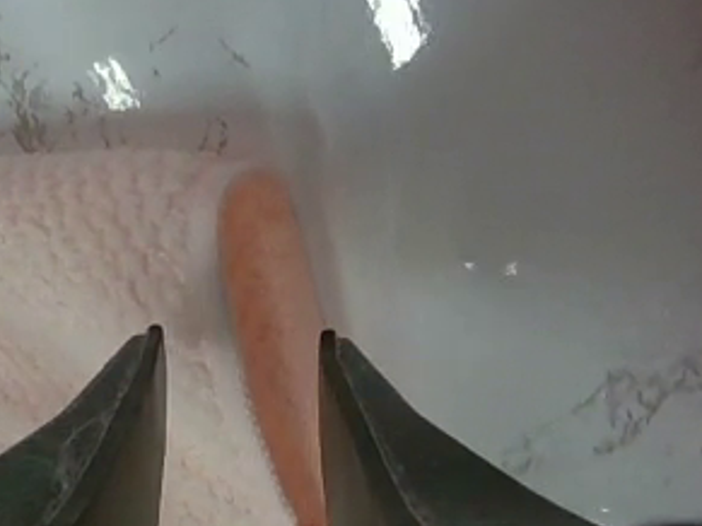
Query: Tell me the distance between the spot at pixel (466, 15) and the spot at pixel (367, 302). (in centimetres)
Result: 5.6 centimetres.
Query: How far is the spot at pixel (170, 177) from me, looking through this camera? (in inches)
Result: 6.5 inches.
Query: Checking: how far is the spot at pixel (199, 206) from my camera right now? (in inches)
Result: 6.4 inches.
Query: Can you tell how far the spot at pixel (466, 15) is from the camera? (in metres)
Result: 0.141 metres.
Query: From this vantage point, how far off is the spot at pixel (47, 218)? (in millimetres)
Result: 179 millimetres.
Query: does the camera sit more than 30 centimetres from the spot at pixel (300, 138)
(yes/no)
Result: No.
